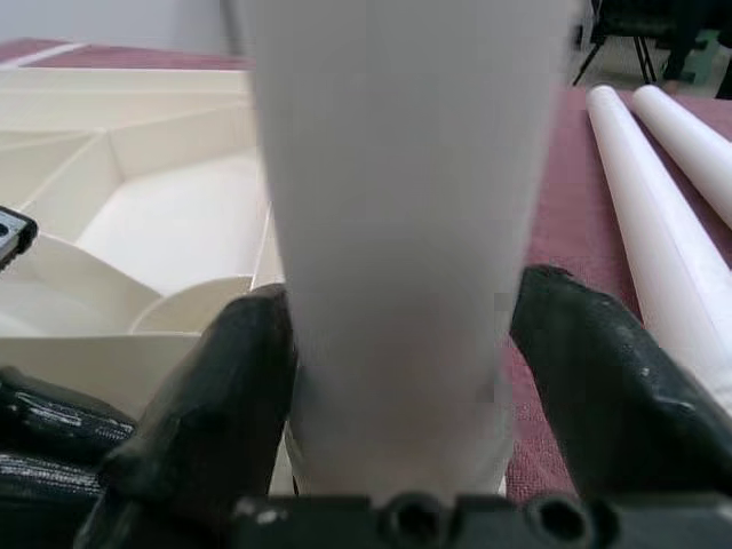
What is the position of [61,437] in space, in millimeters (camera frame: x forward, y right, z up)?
(89, -59, -32)

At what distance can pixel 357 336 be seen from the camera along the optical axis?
0.07 meters

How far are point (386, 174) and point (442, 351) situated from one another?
0.03 meters

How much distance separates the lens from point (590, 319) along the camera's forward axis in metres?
0.07

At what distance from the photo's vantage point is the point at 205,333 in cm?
7.6

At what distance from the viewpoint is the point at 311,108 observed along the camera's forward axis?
63mm

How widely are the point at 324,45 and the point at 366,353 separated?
0.04m

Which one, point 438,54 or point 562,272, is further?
point 562,272

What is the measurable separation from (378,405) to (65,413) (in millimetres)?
64

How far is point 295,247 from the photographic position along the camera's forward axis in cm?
6.8

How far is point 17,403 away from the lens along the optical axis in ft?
0.28

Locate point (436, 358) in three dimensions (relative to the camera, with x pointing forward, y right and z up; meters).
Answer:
(0.073, 0.011, -0.014)

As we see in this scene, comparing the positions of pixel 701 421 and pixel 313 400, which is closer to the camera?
pixel 701 421

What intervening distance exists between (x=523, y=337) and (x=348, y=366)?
0.04 meters

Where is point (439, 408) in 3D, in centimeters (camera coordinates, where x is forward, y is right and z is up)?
(8.0, 1.2, -2.4)

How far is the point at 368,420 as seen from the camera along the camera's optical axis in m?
0.08

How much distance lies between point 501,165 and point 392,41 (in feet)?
0.07

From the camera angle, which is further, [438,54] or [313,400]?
[313,400]

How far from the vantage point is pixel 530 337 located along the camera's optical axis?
0.291 feet

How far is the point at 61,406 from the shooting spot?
0.09 m

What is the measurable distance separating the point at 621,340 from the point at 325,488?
6.1 centimetres
